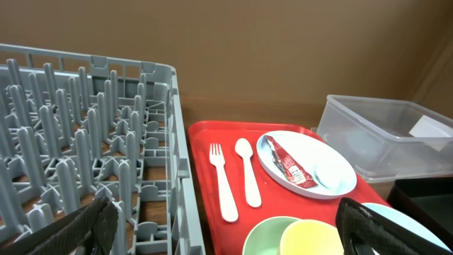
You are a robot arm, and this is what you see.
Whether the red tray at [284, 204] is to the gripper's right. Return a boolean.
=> True
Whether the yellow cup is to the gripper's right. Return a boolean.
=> True
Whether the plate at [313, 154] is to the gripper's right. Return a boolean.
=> True
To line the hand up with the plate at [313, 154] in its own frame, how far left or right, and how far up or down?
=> 7 in right and 7 in down
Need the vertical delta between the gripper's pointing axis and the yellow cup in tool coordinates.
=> 4 in down
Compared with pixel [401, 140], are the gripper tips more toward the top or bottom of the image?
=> Bottom
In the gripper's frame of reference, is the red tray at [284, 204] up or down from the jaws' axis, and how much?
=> 7 in down
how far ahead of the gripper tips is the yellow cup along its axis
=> ~3 in
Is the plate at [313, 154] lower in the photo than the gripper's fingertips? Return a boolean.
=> False
